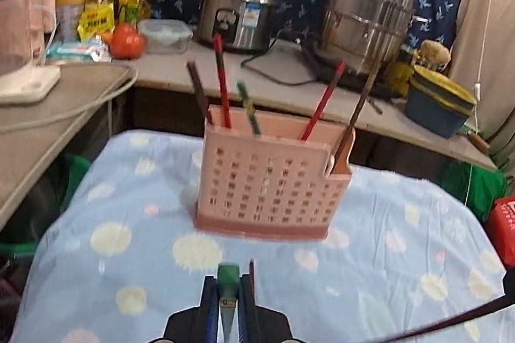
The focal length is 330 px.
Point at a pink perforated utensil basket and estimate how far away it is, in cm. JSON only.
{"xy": [272, 184], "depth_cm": 37.1}
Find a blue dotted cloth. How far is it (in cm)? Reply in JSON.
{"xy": [405, 259], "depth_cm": 42.6}
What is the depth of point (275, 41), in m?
1.169
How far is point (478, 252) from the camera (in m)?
0.446
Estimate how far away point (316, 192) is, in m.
0.384
